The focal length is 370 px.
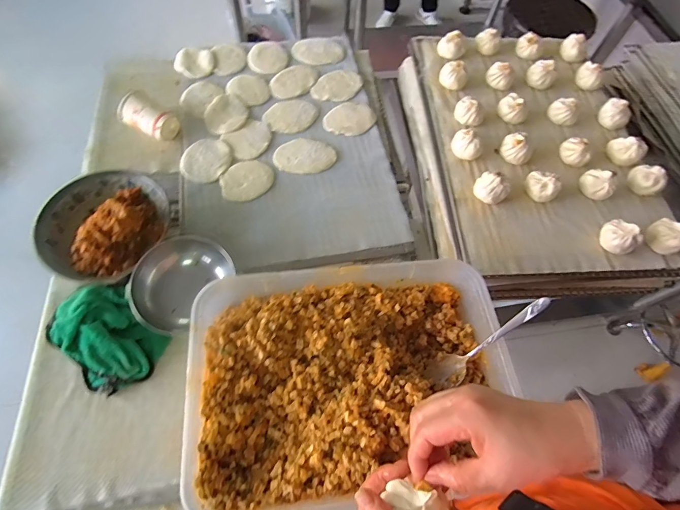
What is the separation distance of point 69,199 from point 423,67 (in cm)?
73.8

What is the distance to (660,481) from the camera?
0.26 m

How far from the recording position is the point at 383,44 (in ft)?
7.04

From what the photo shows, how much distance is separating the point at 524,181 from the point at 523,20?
1.01 m

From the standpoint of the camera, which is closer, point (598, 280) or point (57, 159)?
point (598, 280)

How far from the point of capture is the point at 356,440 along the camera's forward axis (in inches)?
16.20

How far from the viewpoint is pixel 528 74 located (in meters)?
0.79

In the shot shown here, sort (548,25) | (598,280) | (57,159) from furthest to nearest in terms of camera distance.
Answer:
(57,159)
(548,25)
(598,280)

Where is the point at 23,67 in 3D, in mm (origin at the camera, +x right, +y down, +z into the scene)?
(-1724, -1022, 2020)

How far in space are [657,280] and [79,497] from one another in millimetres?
930

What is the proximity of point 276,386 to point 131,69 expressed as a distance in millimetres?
764

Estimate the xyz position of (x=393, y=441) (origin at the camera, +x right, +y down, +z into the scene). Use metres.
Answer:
(0.060, 0.208, 0.415)

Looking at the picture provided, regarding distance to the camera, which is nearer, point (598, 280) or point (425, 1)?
point (598, 280)

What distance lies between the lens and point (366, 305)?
0.50 meters

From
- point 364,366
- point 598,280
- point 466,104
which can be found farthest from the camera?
point 466,104

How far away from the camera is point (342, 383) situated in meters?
0.46

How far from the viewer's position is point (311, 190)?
700mm

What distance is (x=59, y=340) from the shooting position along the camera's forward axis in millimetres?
509

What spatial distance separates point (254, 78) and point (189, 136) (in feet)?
0.65

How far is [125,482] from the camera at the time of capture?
0.48 metres

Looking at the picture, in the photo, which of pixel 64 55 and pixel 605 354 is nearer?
pixel 605 354

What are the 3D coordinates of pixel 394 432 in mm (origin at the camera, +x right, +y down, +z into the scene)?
(61, 200, 419)

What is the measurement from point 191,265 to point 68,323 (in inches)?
6.82
